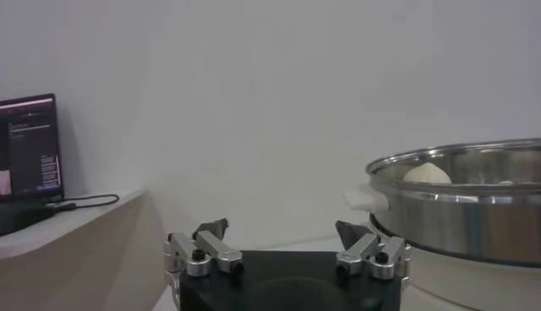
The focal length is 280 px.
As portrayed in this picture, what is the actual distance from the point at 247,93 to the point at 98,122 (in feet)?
1.237

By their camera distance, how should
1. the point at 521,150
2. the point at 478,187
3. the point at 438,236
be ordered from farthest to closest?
the point at 521,150 → the point at 438,236 → the point at 478,187

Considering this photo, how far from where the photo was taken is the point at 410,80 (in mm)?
654

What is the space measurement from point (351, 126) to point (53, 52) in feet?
2.446

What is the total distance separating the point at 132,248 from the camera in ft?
2.354

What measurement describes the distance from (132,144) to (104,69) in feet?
0.628

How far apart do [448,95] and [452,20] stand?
17.2 cm

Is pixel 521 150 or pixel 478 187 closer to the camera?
pixel 478 187

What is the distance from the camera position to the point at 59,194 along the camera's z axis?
651mm

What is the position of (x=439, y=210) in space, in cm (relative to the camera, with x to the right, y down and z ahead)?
(16.5, 5.3, 27.0)

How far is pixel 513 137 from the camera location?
0.656 metres

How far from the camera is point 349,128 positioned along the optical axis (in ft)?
2.196

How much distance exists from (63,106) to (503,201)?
85.9 centimetres

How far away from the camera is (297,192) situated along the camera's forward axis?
27.11 inches

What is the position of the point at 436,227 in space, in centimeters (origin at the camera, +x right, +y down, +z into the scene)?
(16.5, 7.1, 27.6)

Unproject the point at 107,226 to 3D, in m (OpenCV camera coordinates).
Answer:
(-0.423, 0.179, 0.711)

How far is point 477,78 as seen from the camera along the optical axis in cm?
64.7

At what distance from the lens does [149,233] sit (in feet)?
2.335

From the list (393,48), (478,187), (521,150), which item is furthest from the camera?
(393,48)

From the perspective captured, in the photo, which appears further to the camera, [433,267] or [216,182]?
[216,182]

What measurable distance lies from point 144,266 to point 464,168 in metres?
0.753

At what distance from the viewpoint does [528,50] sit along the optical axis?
63.7cm
